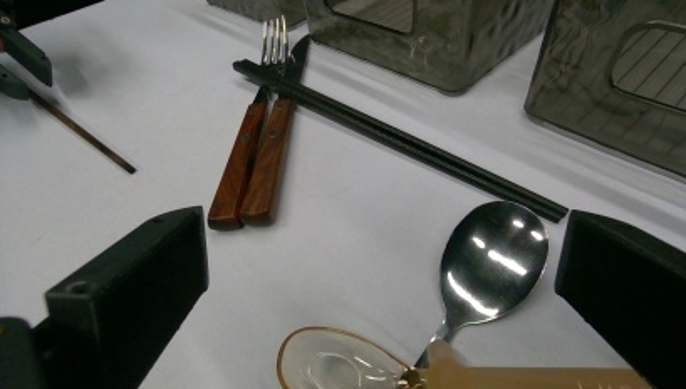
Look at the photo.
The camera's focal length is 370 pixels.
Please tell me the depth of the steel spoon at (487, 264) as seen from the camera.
0.140 meters
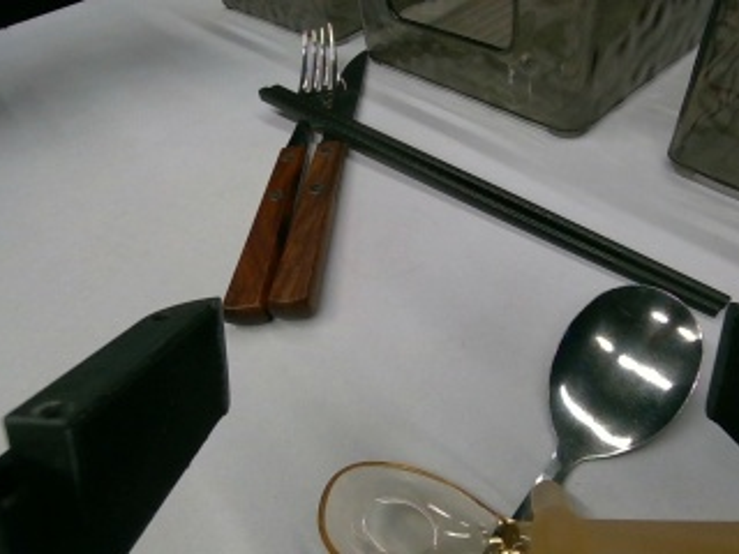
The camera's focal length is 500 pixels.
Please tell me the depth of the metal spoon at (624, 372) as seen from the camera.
0.130 meters
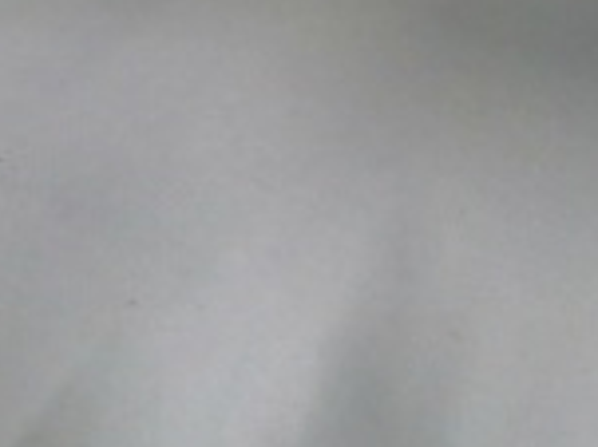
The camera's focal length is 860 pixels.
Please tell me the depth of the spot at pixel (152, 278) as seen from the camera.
0.154 meters
